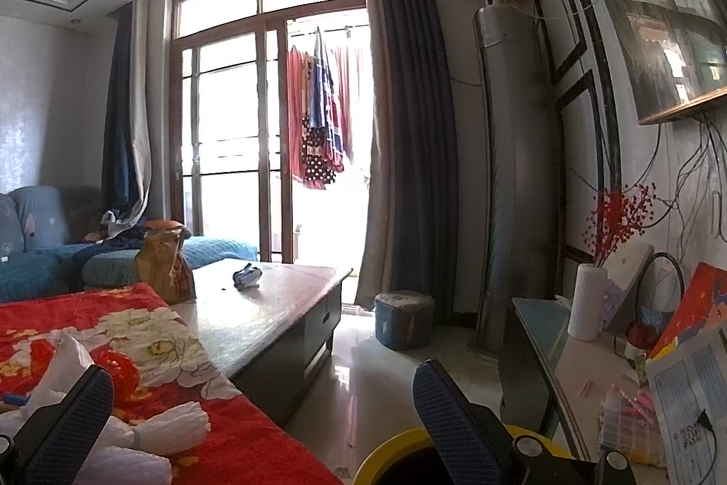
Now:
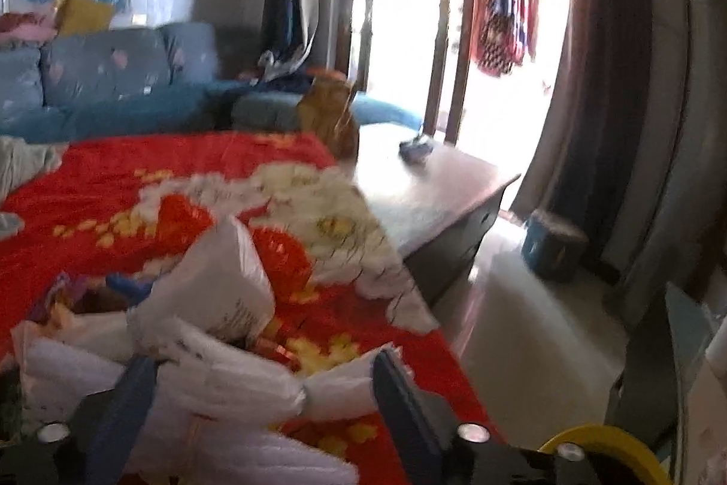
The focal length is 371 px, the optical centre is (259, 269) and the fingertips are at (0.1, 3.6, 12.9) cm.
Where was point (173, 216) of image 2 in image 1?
[42, 357]
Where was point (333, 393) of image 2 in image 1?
[152, 430]
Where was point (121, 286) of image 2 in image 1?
[12, 400]
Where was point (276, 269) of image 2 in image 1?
[113, 376]
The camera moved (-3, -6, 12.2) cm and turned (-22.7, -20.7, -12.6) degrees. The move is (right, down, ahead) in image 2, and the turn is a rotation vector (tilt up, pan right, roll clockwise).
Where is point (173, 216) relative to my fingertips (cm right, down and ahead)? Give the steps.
Same point in image 1: (42, 357)
Lens distortion: too large to triangulate
Depth ≈ 32.6 cm
Right of the camera ≈ -7.7 cm
Down from the camera ≈ -4.8 cm
From the fingertips = (right, down, depth) - fingertips = (-7.7, -4.8, 32.6) - (0.1, 3.6, 12.9) = (-7.8, -8.4, 19.7) cm
If I closed now, would that point be between the fingertips? no
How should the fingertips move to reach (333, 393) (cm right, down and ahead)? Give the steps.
Same point in image 1: (152, 430)
Lens distortion: too large to triangulate
Depth ≈ 17.6 cm
Right of the camera ≈ 3.7 cm
Down from the camera ≈ 6.2 cm
From the fingertips = (right, down, depth) - fingertips = (3.7, 6.2, 17.6) - (0.1, 3.6, 12.9) = (3.6, 2.6, 4.7) cm
If I closed now, would that point be between the fingertips? no
